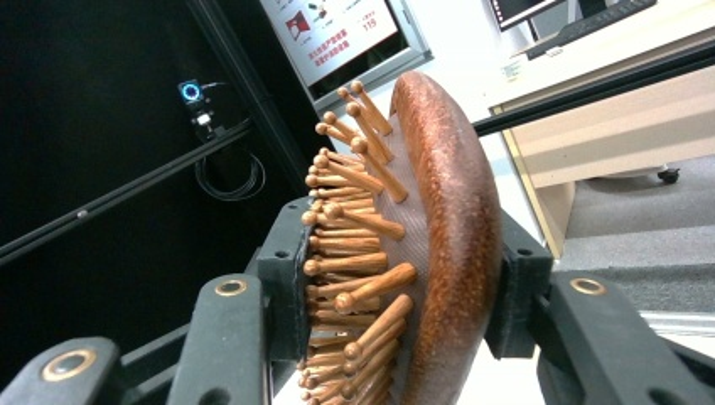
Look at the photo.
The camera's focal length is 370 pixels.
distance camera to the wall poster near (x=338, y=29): 4.4 ft
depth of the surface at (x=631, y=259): 4.1 ft
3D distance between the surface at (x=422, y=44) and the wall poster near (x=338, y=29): 1.1 ft
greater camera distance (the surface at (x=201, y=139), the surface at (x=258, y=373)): the surface at (x=201, y=139)
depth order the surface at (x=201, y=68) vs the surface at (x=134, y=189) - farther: the surface at (x=201, y=68)
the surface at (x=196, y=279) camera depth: 4.3 ft
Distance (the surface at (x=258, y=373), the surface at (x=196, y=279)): 4.6 ft
